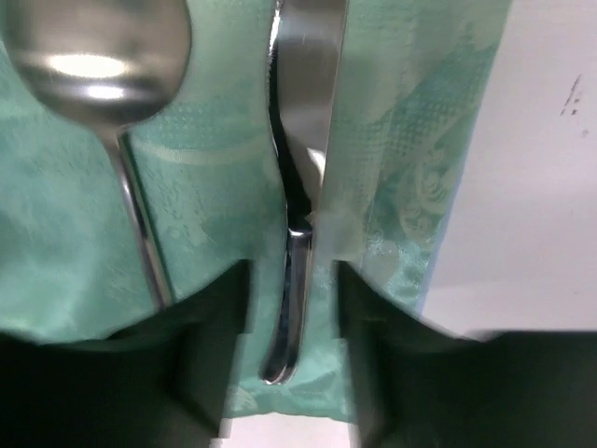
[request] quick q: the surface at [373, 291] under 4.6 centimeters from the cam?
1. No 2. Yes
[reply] 1
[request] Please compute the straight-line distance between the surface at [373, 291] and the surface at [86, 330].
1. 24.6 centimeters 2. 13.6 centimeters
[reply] 2
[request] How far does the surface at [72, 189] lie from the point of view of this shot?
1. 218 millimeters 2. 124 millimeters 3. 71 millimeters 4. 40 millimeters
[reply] 2
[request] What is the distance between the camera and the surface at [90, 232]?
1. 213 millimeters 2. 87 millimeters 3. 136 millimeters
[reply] 3
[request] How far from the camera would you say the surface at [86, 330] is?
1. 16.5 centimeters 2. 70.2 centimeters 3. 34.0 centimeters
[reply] 1
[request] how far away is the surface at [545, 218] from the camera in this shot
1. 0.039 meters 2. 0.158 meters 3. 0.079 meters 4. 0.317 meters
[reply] 2
